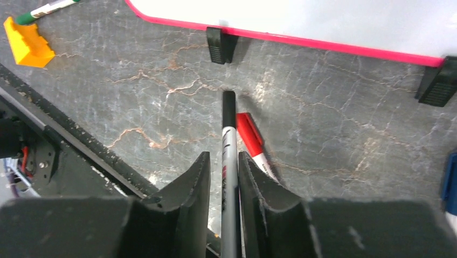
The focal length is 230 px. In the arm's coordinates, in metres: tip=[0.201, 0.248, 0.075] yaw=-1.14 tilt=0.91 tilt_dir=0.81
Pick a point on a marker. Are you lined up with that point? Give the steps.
Marker: pixel (248, 131)
Going straight down, the gripper lands at: (225, 156)
Offset right in the image ≈ -0.007 m (as if seen from straight overhead; perspective puts the point's pixel right of the landing spot)
Offset up in the image ≈ 0.012 m
Image right, in the arm's axes = (cos(yaw), sin(yaw)) = (cos(-1.14), sin(-1.14)) = (0.418, -0.909)
Image up, in the arm's axes = (-sin(yaw), cos(yaw)) = (0.909, 0.418)
Move = offset right × image right + offset up × image up = -0.007 × (0.418, -0.909) + 0.012 × (0.909, 0.418) = (0.008, 0.011) m
Target = tip + move = (0.201, 0.248) + (0.008, 0.011) = (0.209, 0.259) m
Distance to move = √(0.008² + 0.011²) = 0.014 m
Lined up (within 0.02 m)? 0.014 < 0.02, so yes
